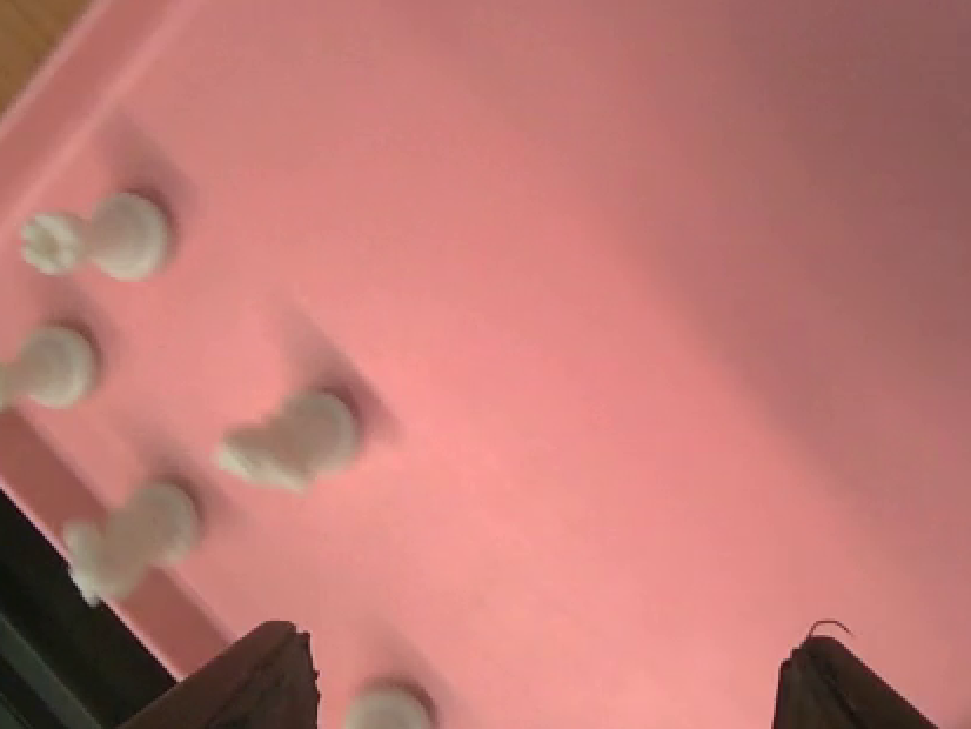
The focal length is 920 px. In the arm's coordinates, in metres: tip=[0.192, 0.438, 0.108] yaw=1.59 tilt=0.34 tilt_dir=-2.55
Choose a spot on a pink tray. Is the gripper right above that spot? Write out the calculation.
Pink tray: pixel (769, 191)
Spot straight below the gripper: (642, 456)
Gap right in the image ≈ 0.023 m
Gap up in the image ≈ 0.051 m
Image right, in the arm's axes = (cos(yaw), sin(yaw)) = (cos(1.59), sin(1.59)) = (-0.019, 1.000)
Image up, in the arm's axes = (-sin(yaw), cos(yaw)) = (-1.000, -0.019)
Move = gap right * image right + gap up * image up = 0.023 * (-0.019, 1.000) + 0.051 * (-1.000, -0.019) = (-0.051, 0.022) m
Goal = tip + move = (0.192, 0.438) + (-0.051, 0.022) = (0.141, 0.460) m
Length of the move = sqrt((-0.051)^2 + 0.022^2) = 0.056 m
Lined up (within 0.02 m)? 0.056 >= 0.02, so no
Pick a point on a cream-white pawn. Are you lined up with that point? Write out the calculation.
Cream-white pawn: pixel (55, 370)
Spot straight below the gripper: (642, 456)
Gap right in the image ≈ -0.121 m
Gap up in the image ≈ 0.014 m
Image right, in the arm's axes = (cos(yaw), sin(yaw)) = (cos(1.59), sin(1.59)) = (-0.019, 1.000)
Image up, in the arm's axes = (-sin(yaw), cos(yaw)) = (-1.000, -0.019)
Move = gap right * image right + gap up * image up = -0.121 * (-0.019, 1.000) + 0.014 * (-1.000, -0.019) = (-0.012, -0.121) m
Goal = tip + move = (0.192, 0.438) + (-0.012, -0.121) = (0.180, 0.317) m
Length of the move = sqrt((-0.012)^2 + (-0.121)^2) = 0.122 m
Lined up (within 0.02 m)? 0.122 >= 0.02, so no
